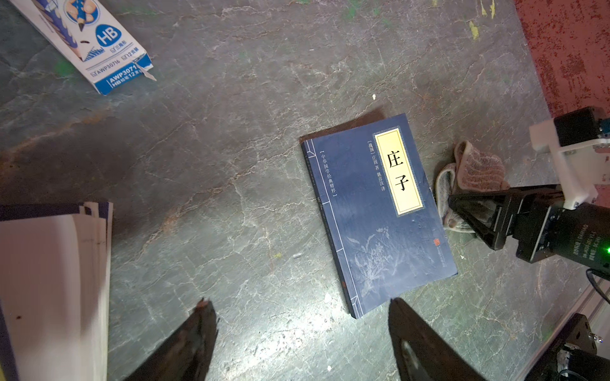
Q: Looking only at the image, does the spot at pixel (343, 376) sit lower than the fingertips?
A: yes
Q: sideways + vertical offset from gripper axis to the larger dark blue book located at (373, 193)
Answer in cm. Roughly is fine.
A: right 8; down 3
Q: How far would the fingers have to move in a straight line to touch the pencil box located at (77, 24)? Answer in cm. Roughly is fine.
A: 26
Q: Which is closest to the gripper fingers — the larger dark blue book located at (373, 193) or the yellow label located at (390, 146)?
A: larger dark blue book
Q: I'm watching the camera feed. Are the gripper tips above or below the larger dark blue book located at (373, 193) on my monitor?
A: below
